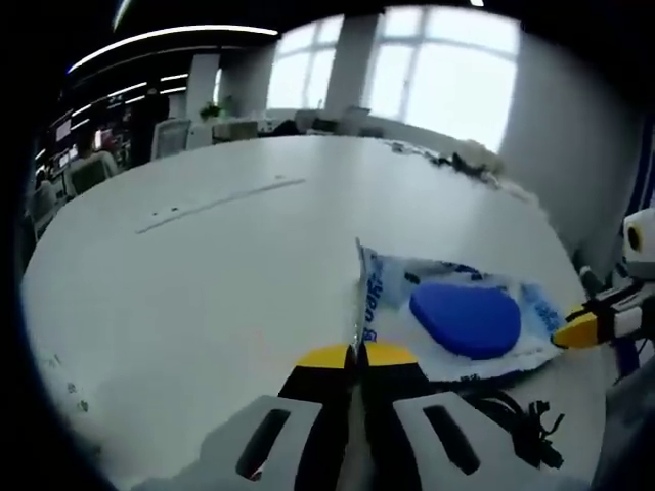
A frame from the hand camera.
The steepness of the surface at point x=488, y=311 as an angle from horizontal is 2°.
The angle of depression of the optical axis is 35°.
